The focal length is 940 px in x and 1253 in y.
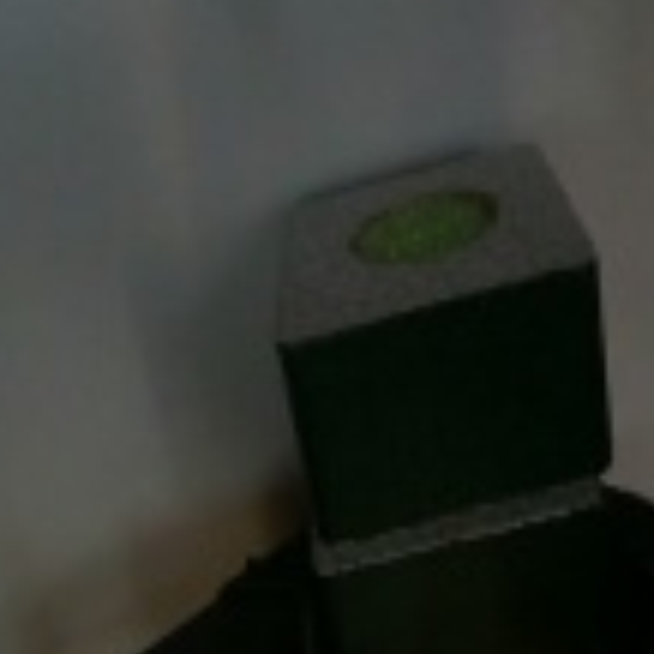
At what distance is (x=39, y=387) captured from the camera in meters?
0.151

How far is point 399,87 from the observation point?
143 mm

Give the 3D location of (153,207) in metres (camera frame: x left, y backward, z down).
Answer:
(0.025, -0.145, -0.013)

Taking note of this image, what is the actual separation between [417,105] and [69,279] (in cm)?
5.6

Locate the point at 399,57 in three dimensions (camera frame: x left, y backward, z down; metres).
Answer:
(-0.011, -0.141, -0.030)

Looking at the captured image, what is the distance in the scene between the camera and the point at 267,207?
14.7cm

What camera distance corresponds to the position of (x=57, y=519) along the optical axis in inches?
6.26

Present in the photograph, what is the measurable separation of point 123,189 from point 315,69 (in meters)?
0.031

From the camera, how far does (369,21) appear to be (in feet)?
0.458

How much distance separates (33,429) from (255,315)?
37 millimetres

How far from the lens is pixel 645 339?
163mm

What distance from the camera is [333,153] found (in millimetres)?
145

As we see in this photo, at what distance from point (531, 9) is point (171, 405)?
7.3cm

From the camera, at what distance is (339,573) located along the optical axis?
114 millimetres
